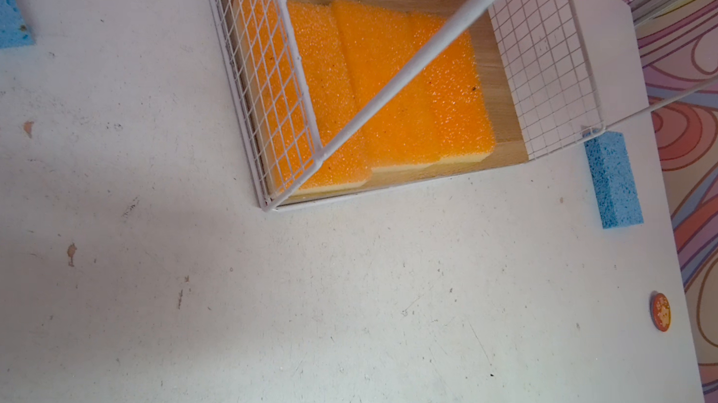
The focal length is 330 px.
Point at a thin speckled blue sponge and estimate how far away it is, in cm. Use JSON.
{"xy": [608, 160], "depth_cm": 42.6}
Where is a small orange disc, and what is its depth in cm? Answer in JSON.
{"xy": [660, 303], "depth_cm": 45.9}
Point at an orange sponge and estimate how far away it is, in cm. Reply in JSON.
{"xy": [464, 128], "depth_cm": 27.4}
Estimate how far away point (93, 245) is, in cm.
17.3
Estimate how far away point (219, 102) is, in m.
0.216
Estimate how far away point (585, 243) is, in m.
0.400
